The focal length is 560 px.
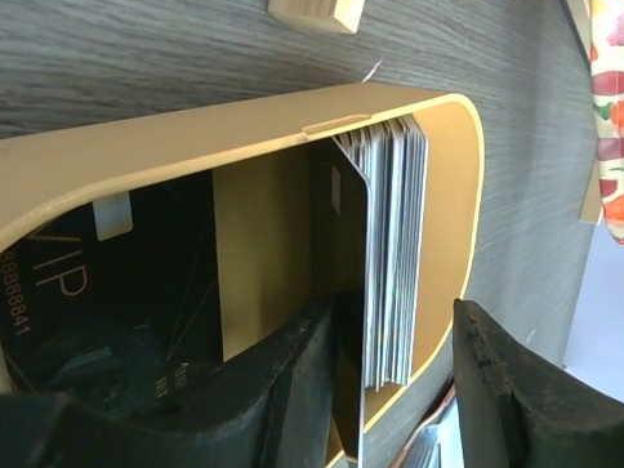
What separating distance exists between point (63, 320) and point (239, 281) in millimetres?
51

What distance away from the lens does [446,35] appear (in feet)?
0.821

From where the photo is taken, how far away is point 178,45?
5.54 inches

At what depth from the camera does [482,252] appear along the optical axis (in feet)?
1.206

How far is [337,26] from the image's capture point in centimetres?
15.4

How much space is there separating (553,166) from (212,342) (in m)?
0.415

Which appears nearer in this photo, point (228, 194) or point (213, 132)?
point (213, 132)

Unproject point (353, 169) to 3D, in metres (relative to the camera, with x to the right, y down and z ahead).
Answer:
(0.011, -0.016, 0.139)

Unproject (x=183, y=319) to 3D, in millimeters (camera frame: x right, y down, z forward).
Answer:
(-31, 21, 146)

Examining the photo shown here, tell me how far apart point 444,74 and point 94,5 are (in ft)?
0.573

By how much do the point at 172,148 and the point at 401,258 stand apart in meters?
0.079

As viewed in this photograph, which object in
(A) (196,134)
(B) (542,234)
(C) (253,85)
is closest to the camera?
(A) (196,134)

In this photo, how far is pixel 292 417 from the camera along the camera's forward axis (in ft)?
0.280

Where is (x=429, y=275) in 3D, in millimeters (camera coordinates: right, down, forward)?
(44, 15, 205)

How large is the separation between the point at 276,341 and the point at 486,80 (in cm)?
24.7

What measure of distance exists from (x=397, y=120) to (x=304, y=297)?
0.219 ft

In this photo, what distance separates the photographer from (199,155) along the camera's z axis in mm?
99

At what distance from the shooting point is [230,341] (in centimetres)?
16.5

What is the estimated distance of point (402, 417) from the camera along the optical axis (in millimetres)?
318

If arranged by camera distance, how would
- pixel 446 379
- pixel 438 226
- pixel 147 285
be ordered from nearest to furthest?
1. pixel 147 285
2. pixel 438 226
3. pixel 446 379

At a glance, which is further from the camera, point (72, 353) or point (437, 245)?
point (437, 245)

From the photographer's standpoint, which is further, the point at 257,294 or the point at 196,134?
the point at 257,294

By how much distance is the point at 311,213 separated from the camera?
17.4 cm
